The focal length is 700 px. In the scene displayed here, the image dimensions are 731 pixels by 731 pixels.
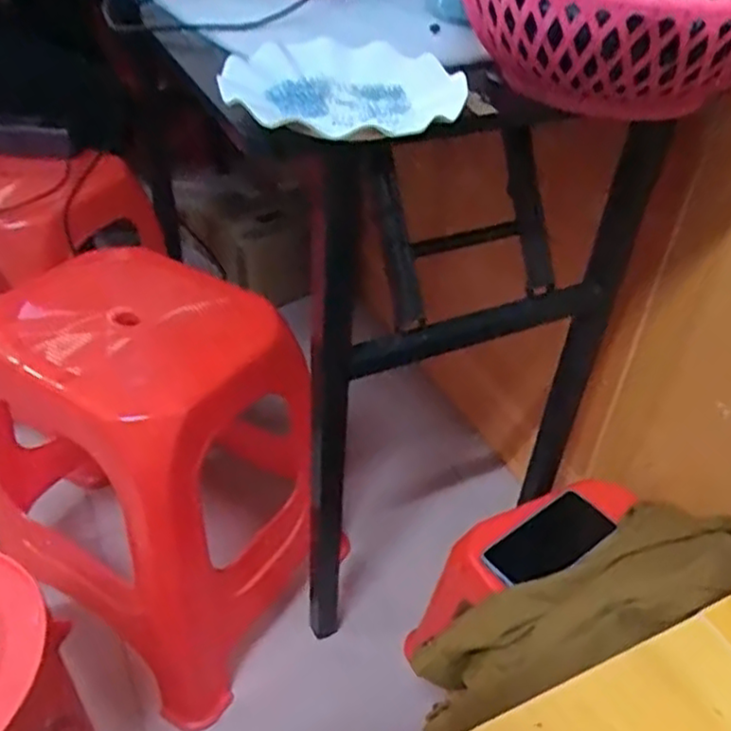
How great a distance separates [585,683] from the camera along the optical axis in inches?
17.55

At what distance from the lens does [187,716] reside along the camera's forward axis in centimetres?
89.2

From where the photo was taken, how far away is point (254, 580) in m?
0.880

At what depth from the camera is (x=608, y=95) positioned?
54.2 cm

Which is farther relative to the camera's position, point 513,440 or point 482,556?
point 513,440

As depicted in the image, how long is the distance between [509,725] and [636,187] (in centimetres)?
56.8

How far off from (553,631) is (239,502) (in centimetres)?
71.3

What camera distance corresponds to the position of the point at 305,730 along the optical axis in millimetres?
941

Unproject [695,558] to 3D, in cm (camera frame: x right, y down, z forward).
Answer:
(31.5, 18.4, 66.8)

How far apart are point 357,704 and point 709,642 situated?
24.14 inches

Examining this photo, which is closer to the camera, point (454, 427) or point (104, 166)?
point (104, 166)

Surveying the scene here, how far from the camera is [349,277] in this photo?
0.713 m

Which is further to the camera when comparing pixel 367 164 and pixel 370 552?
pixel 370 552

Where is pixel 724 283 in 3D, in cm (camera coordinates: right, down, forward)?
(39.5, -9.0, 77.0)

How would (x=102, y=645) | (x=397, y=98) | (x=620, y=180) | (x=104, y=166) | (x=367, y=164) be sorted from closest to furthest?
1. (x=397, y=98)
2. (x=367, y=164)
3. (x=620, y=180)
4. (x=102, y=645)
5. (x=104, y=166)

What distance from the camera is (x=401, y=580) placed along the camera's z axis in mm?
1040

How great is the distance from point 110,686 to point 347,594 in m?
0.345

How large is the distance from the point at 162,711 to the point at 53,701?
31.5 cm

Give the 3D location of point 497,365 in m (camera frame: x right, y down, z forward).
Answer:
(0.215, -0.001, 1.139)

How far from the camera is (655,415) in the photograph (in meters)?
0.929

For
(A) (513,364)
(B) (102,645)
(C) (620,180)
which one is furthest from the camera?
(A) (513,364)

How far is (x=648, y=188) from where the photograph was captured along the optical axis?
76.2cm

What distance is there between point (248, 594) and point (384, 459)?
16.36 inches
